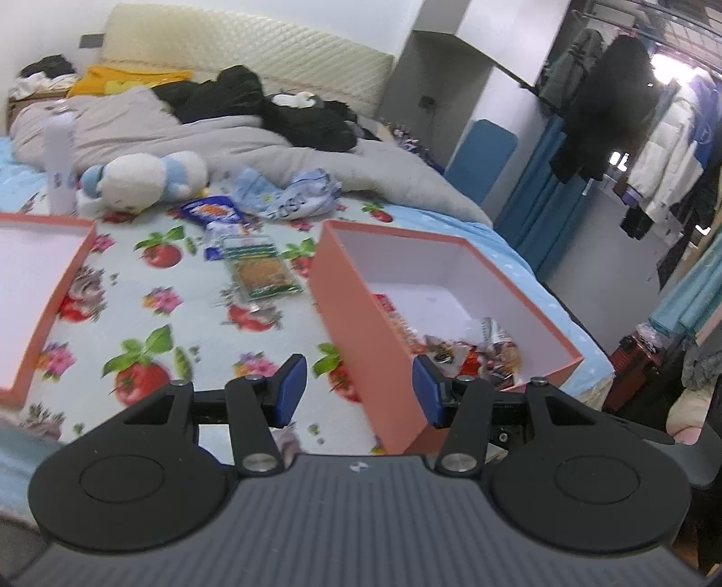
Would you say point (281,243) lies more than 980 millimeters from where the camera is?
no
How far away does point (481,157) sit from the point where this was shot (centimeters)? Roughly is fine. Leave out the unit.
182
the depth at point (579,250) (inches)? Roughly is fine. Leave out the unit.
82
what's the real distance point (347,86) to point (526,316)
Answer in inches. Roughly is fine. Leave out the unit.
75
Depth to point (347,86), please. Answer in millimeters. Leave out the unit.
1868
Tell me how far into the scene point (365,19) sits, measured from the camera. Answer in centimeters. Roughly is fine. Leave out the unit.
166
